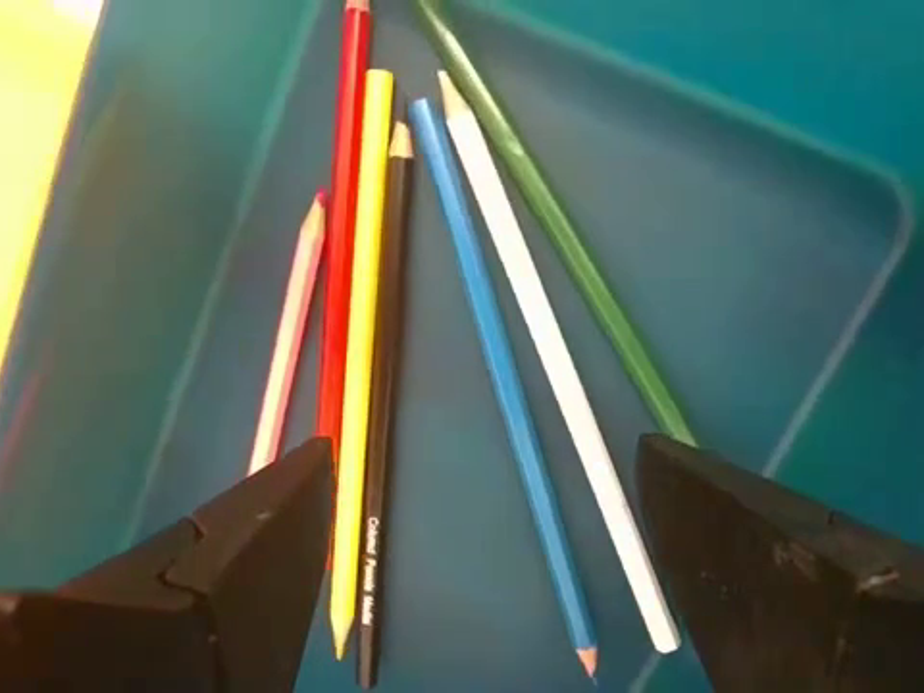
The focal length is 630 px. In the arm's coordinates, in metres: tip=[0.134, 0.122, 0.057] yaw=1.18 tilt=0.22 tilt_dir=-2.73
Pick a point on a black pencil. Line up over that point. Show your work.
Black pencil: pixel (387, 339)
Going straight down, the gripper lands at: (502, 367)
Offset right in the picture ≈ -0.032 m
Offset up in the picture ≈ 0.007 m
Picture right, in the arm's axes = (cos(yaw), sin(yaw)) = (cos(1.18), sin(1.18)) = (0.381, 0.925)
Picture up, in the arm's axes = (-sin(yaw), cos(yaw)) = (-0.925, 0.381)
Move = offset right × picture right + offset up × picture up = -0.032 × (0.381, 0.925) + 0.007 × (-0.925, 0.381) = (-0.019, -0.027) m
Goal = tip + move = (0.134, 0.122) + (-0.019, -0.027) = (0.115, 0.095) m
Length of the move = √((-0.019)² + (-0.027)²) = 0.033 m
Lined up before the move (within 0.02 m)? 0.033 ≥ 0.02, so no
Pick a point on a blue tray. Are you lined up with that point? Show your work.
Blue tray: pixel (784, 145)
Going straight down, the gripper lands at: (502, 367)
Offset right in the picture ≈ 0.069 m
Offset up in the picture ≈ 0.060 m
Picture right, in the arm's axes = (cos(yaw), sin(yaw)) = (cos(1.18), sin(1.18)) = (0.381, 0.925)
Picture up, in the arm's axes = (-sin(yaw), cos(yaw)) = (-0.925, 0.381)
Move = offset right × picture right + offset up × picture up = 0.069 × (0.381, 0.925) + 0.060 × (-0.925, 0.381) = (-0.029, 0.087) m
Goal = tip + move = (0.134, 0.122) + (-0.029, 0.087) = (0.105, 0.209) m
Length of the move = √((-0.029)² + 0.087²) = 0.092 m
Lined up (within 0.02 m)? 0.092 ≥ 0.02, so no
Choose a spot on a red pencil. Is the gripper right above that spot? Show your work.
Red pencil: pixel (339, 256)
Going straight down, the gripper lands at: (502, 367)
Offset right in the picture ≈ -0.046 m
Offset up in the picture ≈ 0.031 m
Picture right, in the arm's axes = (cos(yaw), sin(yaw)) = (cos(1.18), sin(1.18)) = (0.381, 0.925)
Picture up, in the arm's axes = (-sin(yaw), cos(yaw)) = (-0.925, 0.381)
Move = offset right × picture right + offset up × picture up = -0.046 × (0.381, 0.925) + 0.031 × (-0.925, 0.381) = (-0.046, -0.031) m
Goal = tip + move = (0.134, 0.122) + (-0.046, -0.031) = (0.088, 0.091) m
Length of the move = √((-0.046)² + (-0.031)²) = 0.055 m
Lined up (within 0.02 m)? 0.055 ≥ 0.02, so no
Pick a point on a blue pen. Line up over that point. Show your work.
Blue pen: pixel (430, 126)
Going straight down, the gripper lands at: (502, 367)
Offset right in the picture ≈ -0.021 m
Offset up in the picture ≈ 0.066 m
Picture right, in the arm's axes = (cos(yaw), sin(yaw)) = (cos(1.18), sin(1.18)) = (0.381, 0.925)
Picture up, in the arm's axes = (-sin(yaw), cos(yaw)) = (-0.925, 0.381)
Move = offset right × picture right + offset up × picture up = -0.021 × (0.381, 0.925) + 0.066 × (-0.925, 0.381) = (-0.069, 0.006) m
Goal = tip + move = (0.134, 0.122) + (-0.069, 0.006) = (0.065, 0.128) m
Length of the move = √((-0.069)² + 0.006²) = 0.069 m
Lined up before the move (within 0.02 m)? 0.069 ≥ 0.02, so no
